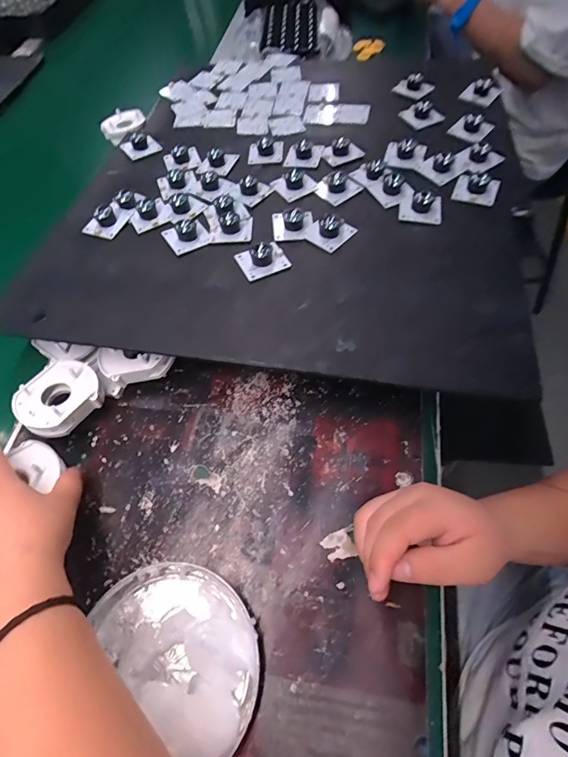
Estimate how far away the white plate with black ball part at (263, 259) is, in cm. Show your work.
Opposite edges: (240, 270), (282, 250)
True size ≈ 4.5 cm
Size in pixels = √((282 − 240)² + (270 − 250)²) = 47 px
Focal length ≈ 410 px
Distance = focal length × true size / size in pixels = 410 × 4.5 / 47 = 39.3 cm
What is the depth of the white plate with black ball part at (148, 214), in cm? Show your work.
Opposite edges: (131, 217), (172, 217)
True size ≈ 4.5 cm
Size in pixels = 172 − 131 = 41 px
Distance = focal length × true size / size in pixels = 410 × 4.5 / 41 = 45.0 cm
